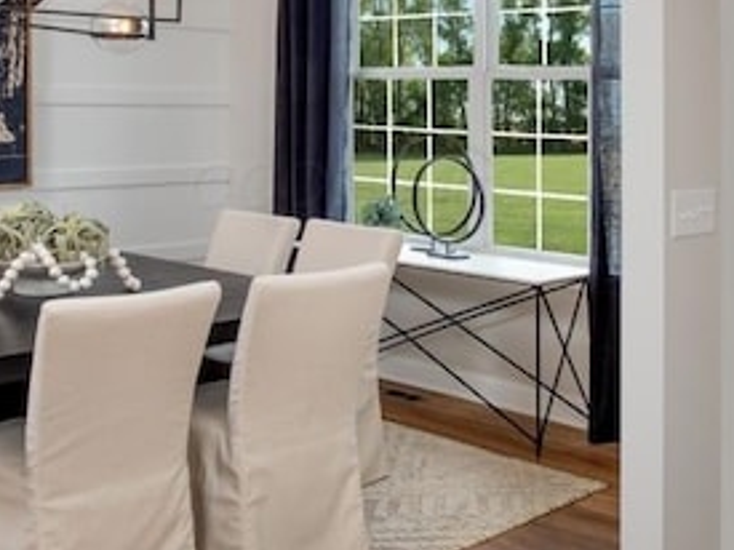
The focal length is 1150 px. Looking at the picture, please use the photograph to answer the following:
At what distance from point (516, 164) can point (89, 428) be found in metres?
2.99

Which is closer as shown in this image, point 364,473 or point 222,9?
point 364,473

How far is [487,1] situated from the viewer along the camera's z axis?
5.32 meters

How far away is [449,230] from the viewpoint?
5543mm

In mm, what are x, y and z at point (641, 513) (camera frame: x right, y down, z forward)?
(715, 617, 3046)

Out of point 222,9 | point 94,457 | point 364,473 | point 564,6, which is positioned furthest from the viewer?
point 222,9

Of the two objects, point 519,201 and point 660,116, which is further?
point 519,201

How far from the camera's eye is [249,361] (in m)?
3.16

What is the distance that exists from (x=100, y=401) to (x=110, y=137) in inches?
134

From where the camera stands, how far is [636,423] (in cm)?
304

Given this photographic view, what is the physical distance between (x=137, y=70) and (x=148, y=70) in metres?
0.07

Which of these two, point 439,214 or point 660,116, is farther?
point 439,214

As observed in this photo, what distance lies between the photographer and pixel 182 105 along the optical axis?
248 inches

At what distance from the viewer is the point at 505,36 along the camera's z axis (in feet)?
17.3

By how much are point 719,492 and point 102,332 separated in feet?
5.65

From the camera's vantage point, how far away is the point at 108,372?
2802 millimetres

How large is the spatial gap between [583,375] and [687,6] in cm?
240

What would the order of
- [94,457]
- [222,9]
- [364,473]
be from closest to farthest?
1. [94,457]
2. [364,473]
3. [222,9]

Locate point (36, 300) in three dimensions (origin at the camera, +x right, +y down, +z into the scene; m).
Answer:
(-1.06, 0.08, 3.68)

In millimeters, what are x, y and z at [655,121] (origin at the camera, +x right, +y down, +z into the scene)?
(735, -393, 2904)

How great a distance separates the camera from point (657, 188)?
9.55 ft

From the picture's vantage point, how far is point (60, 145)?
5.80 m

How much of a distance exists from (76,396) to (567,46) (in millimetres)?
3080
